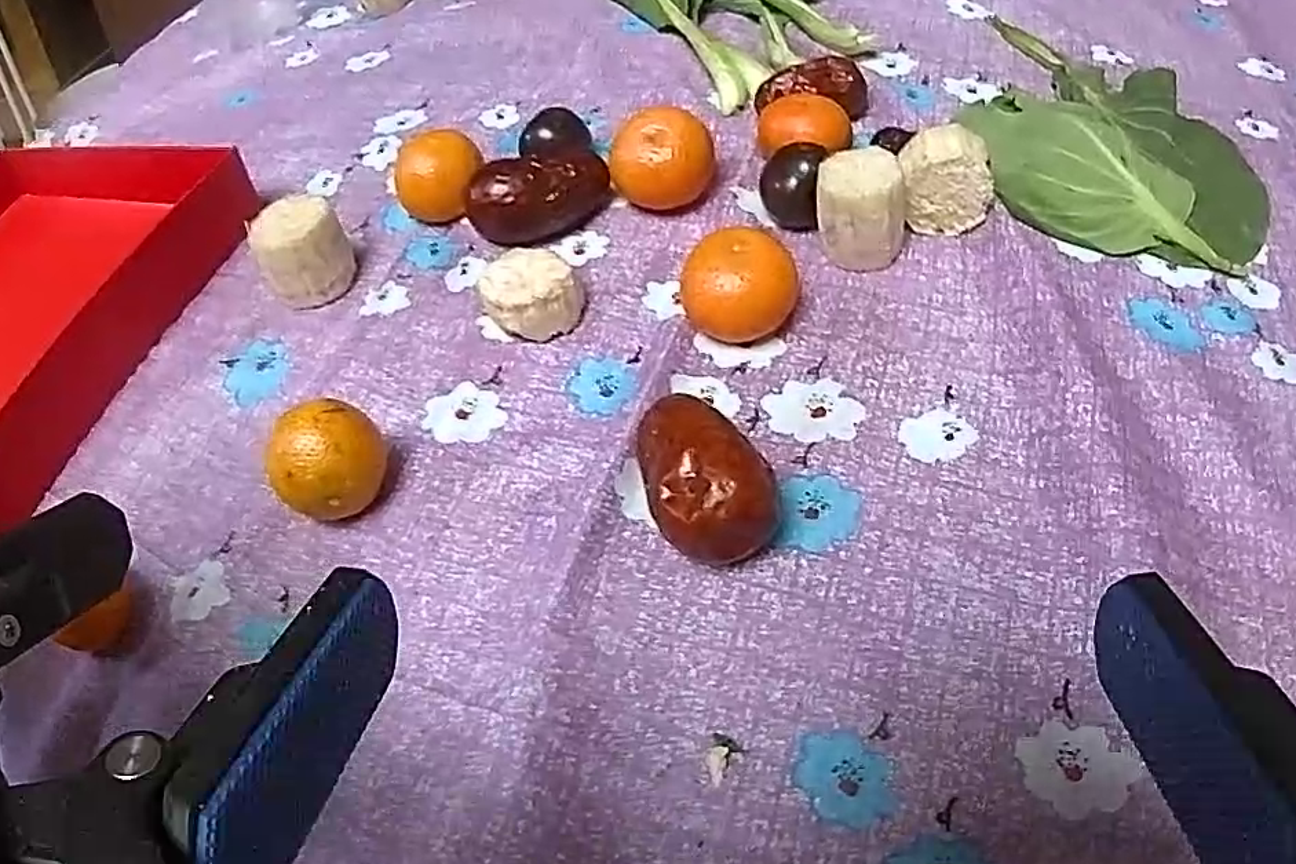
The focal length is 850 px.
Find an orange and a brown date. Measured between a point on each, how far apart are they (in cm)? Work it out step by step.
Orange: pixel (738, 284), depth ≈ 23.8 cm
Brown date: pixel (707, 484), depth ≈ 18.5 cm
Gap across the image ≈ 4.7 cm
Depth gap = 23.8 − 18.5 = 5.3 cm
Distance = √(gap across the image² + depth gap²) = √(4.7² + 5.3²) = 7.1 cm
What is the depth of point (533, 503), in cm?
21.3
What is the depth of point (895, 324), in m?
0.254
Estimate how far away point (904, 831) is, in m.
0.149
